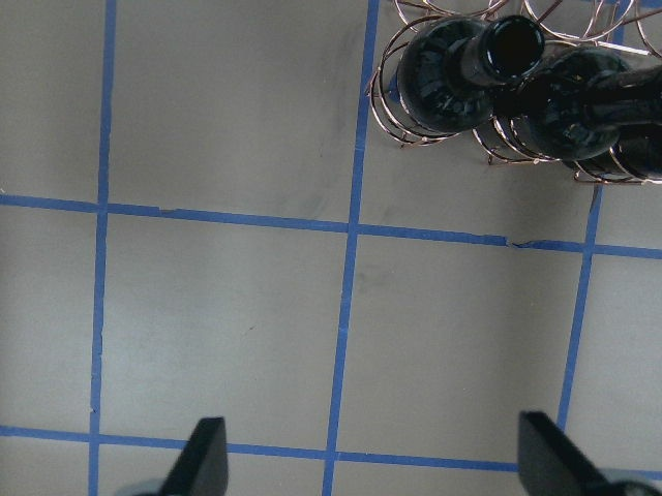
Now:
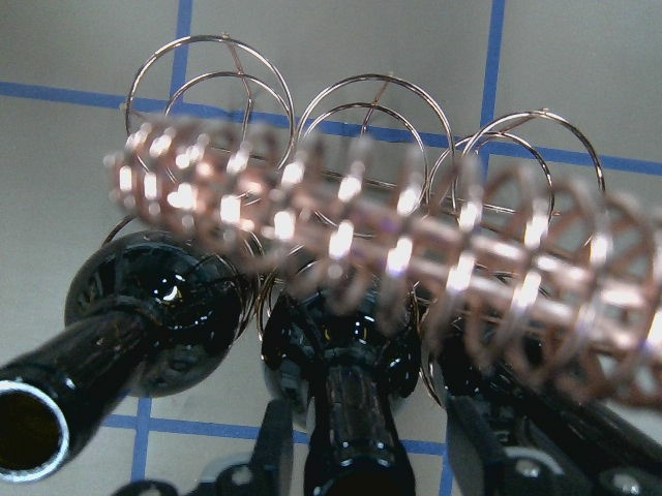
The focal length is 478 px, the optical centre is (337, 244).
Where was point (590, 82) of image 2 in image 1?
out of view
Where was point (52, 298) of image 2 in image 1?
[283, 131]
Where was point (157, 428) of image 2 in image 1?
[364, 232]
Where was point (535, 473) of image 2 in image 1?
on the gripper
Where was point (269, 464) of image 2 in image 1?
on the gripper
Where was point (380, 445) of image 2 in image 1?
out of view
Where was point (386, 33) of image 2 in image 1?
out of view
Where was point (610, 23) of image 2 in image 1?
out of view
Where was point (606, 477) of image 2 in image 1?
on the gripper
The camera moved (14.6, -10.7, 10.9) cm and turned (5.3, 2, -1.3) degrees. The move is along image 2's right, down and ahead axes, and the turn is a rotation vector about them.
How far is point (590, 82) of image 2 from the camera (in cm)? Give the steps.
In image 1: out of view, so can't triangulate
Depth: about 37.0 cm
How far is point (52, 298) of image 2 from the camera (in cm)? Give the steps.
In image 1: (283, 131)
Lens distortion: small
Corrected for the turn = (283, 131) rotated by (-5.3, -2, 1.3) degrees = (269, 175)
Disparity in x = 269 - 52 = 217 px
Pixels from centre = 269 - 337 = -68 px
Depth = (focal length * move right - pixels from centre * move ahead) / disparity = (478 * 14.6 - (-68) * 10.9) / 217 = (6978.8 - (-741.2)) / 217 = 7720 / 217 = 35.6 cm
